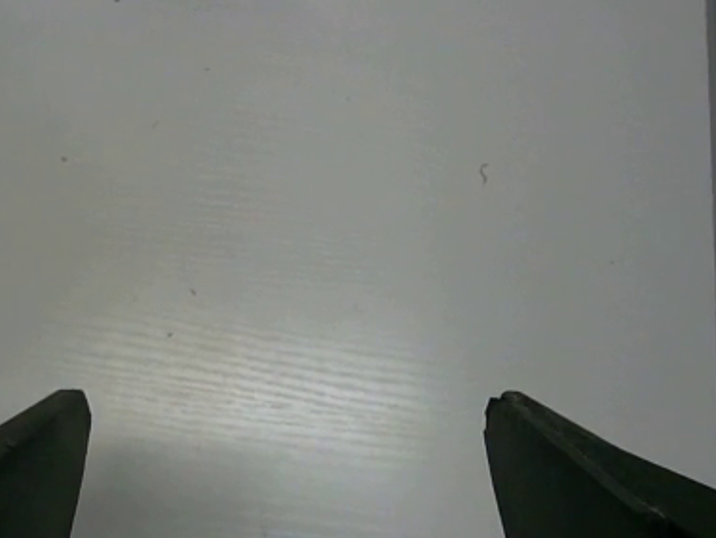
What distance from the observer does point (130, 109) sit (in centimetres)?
31.6

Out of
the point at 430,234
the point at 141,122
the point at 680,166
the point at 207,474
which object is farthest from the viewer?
the point at 680,166

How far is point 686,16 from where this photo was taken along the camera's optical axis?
16.30 inches

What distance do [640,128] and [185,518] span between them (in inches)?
11.36

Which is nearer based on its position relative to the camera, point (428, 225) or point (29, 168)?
point (29, 168)

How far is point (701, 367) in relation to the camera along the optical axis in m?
0.37

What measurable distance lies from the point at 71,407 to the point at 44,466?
0.66 inches

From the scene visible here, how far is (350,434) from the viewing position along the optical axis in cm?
31.4

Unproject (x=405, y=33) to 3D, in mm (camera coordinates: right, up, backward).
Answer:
(22, 112, -362)

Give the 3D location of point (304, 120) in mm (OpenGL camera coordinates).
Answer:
(-24, 66, -338)

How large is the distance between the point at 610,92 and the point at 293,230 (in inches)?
7.18

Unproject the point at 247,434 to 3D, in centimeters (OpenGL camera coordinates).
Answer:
(-4.5, -6.8, -30.1)

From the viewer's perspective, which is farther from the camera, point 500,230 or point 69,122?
point 500,230

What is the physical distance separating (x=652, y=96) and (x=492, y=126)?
0.307 ft

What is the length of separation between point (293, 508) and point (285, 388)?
0.05m

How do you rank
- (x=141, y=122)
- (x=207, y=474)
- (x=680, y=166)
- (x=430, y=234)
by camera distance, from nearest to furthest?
(x=207, y=474)
(x=141, y=122)
(x=430, y=234)
(x=680, y=166)

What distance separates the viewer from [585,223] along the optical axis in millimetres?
369

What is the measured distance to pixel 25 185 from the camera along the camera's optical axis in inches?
11.69

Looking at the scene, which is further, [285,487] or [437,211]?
[437,211]

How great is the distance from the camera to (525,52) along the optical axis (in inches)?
14.95

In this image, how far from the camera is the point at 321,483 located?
0.31 metres

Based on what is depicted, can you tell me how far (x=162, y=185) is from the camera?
31.3cm

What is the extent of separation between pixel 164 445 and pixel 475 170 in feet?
0.62
